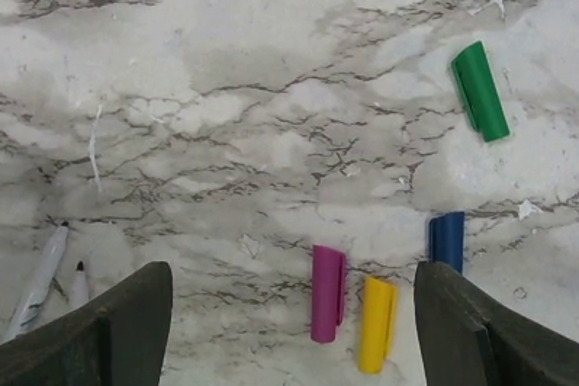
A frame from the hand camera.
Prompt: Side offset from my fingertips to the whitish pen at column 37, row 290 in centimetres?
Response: left by 11.8 centimeters

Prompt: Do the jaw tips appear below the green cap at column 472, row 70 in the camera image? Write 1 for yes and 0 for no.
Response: 1

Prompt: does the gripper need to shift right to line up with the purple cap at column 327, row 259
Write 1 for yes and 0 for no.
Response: 1

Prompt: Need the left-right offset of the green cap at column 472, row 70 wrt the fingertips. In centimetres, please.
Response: right by 7.3 centimeters

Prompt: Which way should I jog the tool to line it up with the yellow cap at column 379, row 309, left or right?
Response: right

